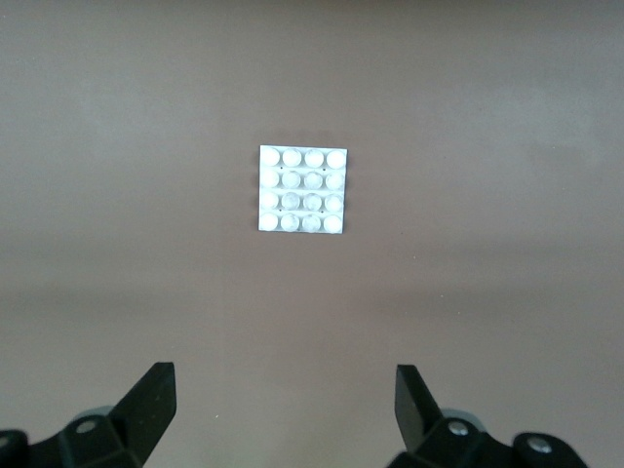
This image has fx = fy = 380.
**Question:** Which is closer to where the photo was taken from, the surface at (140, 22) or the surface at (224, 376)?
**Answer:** surface at (140, 22)

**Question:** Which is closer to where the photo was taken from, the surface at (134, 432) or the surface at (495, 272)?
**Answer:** surface at (134, 432)

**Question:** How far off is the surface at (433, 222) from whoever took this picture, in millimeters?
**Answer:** 580

